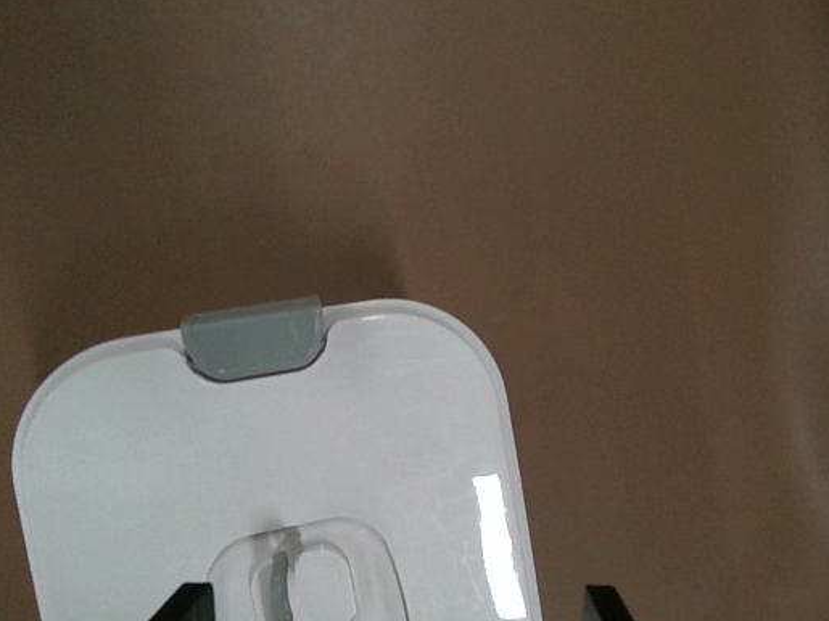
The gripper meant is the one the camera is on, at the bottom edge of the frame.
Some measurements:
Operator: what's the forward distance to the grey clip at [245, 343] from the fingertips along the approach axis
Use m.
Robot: 0.129 m
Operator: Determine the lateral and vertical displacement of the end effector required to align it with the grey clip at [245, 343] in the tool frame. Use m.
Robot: left 0.079 m; up 0.070 m
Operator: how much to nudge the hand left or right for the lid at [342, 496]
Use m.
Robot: left 0.037 m
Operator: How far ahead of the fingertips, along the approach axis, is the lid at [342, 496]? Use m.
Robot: 0.145 m
